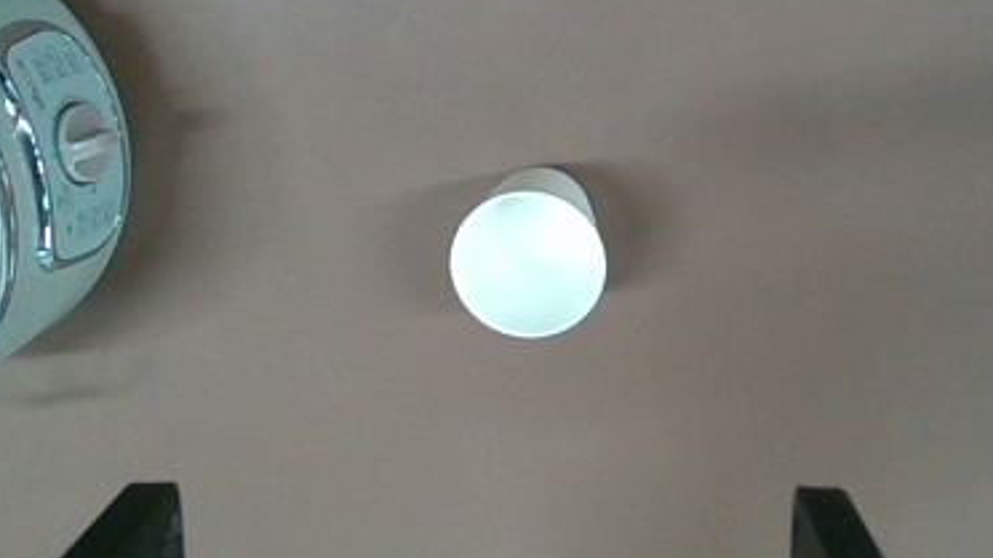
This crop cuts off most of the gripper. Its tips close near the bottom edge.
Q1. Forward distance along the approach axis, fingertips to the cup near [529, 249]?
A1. 0.344m.

